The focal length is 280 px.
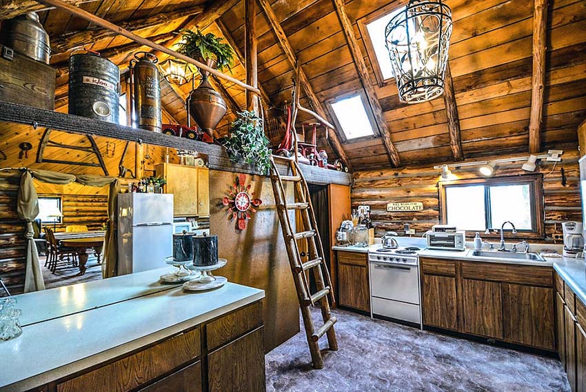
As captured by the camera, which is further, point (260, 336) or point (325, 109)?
point (325, 109)

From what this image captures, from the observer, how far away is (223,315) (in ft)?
5.32

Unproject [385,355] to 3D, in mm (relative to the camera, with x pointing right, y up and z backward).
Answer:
(968, -1671, -2938)

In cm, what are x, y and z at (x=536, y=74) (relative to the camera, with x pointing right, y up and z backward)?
(244, 122, -281)

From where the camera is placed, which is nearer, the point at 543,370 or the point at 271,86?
the point at 543,370

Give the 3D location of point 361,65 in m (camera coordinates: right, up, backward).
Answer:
(0.83, 1.58, -3.40)

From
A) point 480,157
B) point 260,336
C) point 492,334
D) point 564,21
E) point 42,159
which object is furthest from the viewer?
point 480,157

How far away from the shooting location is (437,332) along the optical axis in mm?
3404

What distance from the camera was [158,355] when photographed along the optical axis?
1.31m

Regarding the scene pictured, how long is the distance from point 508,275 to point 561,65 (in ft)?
7.20

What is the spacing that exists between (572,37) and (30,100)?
4.28 m

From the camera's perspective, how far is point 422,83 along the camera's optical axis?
162 centimetres

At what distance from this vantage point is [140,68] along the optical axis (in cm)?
208

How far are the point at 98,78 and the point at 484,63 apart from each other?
3581 millimetres

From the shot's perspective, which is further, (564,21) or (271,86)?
(271,86)

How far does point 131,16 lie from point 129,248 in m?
2.27

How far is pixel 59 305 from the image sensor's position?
1576 mm

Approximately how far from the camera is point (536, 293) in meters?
2.87

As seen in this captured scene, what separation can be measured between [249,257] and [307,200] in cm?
93

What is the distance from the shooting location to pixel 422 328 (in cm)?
349

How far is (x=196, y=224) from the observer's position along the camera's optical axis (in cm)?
223

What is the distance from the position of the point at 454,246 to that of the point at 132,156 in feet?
12.2

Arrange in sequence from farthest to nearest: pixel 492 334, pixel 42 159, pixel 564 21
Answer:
pixel 492 334, pixel 564 21, pixel 42 159
